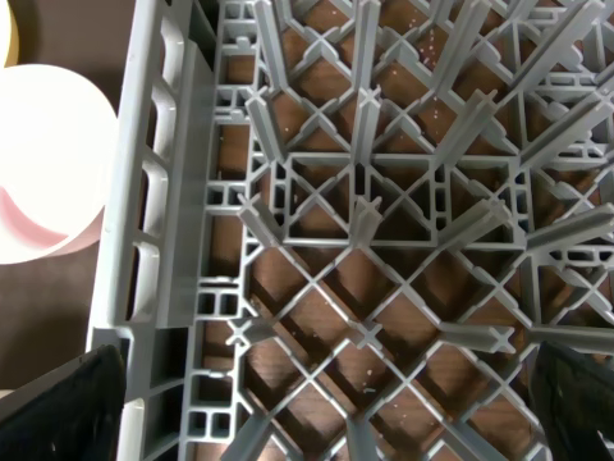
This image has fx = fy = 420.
Input: In this picture, how far from the camera is the white bowl @ (23,167)? A rough figure will do.
Output: I'd say 28 cm.
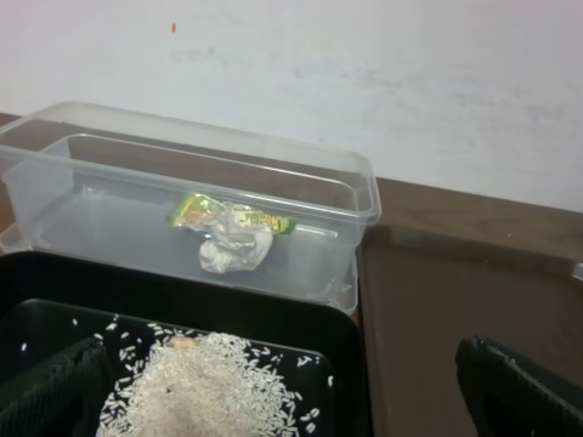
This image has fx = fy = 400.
Input: In this picture, how far from the camera is the snack wrapper @ (239,215)? A rough figure will do.
Output: I'd say 30 cm.
